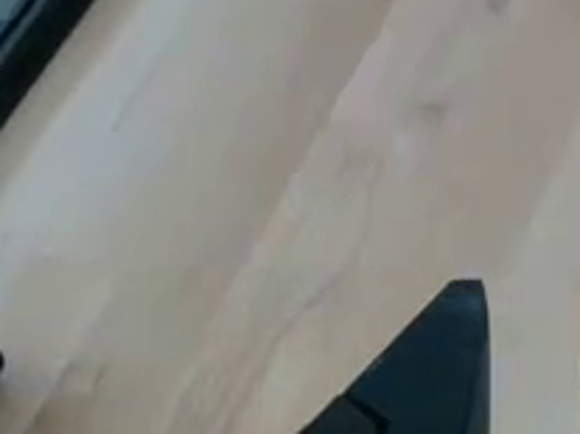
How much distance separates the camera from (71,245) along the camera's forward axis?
1.243ft

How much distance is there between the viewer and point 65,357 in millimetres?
352

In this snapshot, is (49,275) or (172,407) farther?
(49,275)

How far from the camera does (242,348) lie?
1.043 feet

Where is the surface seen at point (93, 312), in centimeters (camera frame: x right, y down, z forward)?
(-7.1, 3.5, 35.6)

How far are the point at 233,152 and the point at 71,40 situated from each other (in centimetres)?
12.9

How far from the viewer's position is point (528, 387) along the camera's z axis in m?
0.263

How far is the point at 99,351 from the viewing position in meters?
0.347

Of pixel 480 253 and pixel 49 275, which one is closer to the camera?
pixel 480 253

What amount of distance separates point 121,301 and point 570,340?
16.9 cm

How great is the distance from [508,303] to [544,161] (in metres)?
0.051

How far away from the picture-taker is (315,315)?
0.310 metres

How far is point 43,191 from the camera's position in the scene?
40.1cm

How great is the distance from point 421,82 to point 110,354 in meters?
0.149

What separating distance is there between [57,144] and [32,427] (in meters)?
0.126

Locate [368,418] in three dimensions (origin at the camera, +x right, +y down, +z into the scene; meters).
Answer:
(0.006, 0.016, 0.072)

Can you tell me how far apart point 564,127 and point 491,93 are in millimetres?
32

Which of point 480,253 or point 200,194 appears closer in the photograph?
point 480,253

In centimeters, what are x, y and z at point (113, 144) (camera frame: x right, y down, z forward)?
(-7.2, -3.1, 39.6)

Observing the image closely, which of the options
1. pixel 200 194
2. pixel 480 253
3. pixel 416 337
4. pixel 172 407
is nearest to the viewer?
pixel 416 337

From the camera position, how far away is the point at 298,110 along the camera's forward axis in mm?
356

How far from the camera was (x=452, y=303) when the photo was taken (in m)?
0.097

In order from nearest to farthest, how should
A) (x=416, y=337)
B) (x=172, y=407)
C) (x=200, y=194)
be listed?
1. (x=416, y=337)
2. (x=172, y=407)
3. (x=200, y=194)
